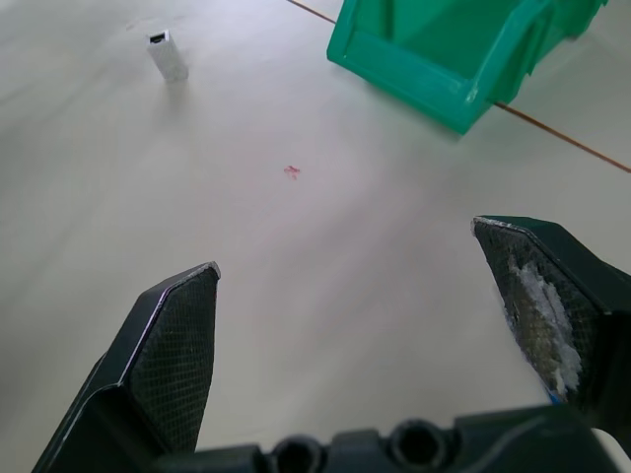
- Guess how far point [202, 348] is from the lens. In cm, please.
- Approx. 8.4 centimeters
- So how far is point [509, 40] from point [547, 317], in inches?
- Approx. 7.4 inches
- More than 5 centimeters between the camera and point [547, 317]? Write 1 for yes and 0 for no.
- 1
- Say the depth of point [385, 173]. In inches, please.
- Approx. 9.2 inches
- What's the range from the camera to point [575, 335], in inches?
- Approx. 2.5 inches
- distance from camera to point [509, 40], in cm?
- Approx. 20.3 centimeters
